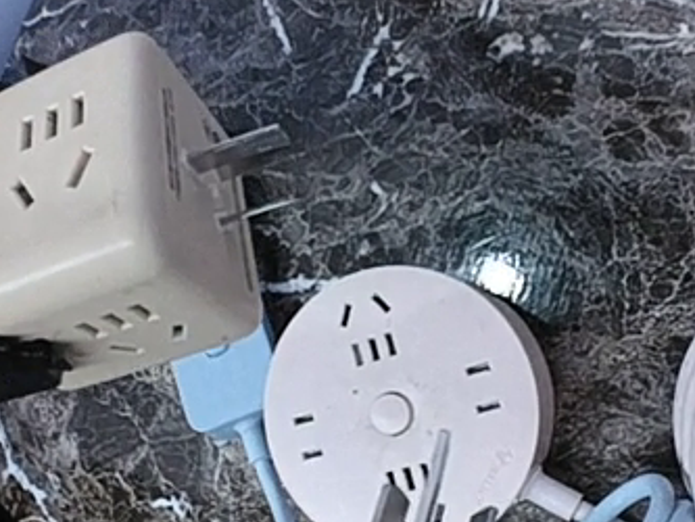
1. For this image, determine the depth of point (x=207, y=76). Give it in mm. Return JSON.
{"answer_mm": 395}
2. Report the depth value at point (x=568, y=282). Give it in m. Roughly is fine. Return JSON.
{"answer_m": 0.25}
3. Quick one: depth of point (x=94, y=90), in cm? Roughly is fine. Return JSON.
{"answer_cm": 13}
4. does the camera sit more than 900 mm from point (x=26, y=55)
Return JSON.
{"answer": false}
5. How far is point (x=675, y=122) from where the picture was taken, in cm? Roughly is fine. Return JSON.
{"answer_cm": 24}
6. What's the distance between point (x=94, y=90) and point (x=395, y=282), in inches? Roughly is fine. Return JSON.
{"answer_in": 6}
